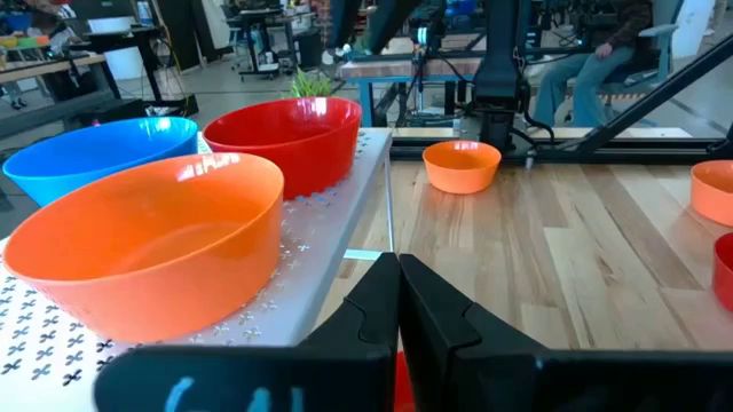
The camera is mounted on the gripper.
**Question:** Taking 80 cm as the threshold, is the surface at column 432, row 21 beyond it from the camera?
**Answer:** yes

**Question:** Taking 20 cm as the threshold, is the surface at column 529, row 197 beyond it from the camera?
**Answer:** yes

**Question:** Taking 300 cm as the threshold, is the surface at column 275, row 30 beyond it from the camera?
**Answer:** yes

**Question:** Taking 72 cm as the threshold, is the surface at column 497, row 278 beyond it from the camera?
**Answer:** no

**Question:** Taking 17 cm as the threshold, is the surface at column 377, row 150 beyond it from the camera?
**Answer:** yes

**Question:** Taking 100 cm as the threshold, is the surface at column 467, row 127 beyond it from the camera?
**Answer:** no

